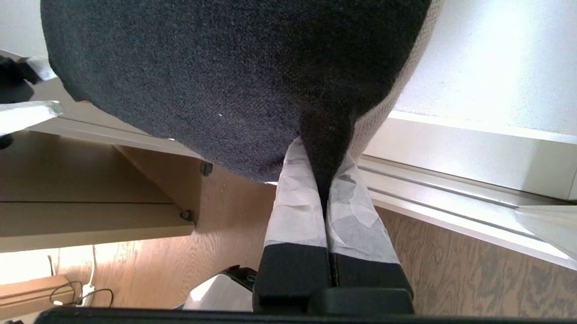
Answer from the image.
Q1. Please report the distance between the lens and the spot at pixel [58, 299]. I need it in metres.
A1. 1.541 metres

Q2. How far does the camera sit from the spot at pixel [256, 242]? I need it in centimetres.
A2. 88.4 centimetres

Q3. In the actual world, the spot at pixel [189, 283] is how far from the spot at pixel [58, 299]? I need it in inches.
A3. 37.1 inches

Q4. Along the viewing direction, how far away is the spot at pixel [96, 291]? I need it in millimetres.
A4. 1667 millimetres

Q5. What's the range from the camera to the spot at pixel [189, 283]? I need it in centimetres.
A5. 116.5 centimetres

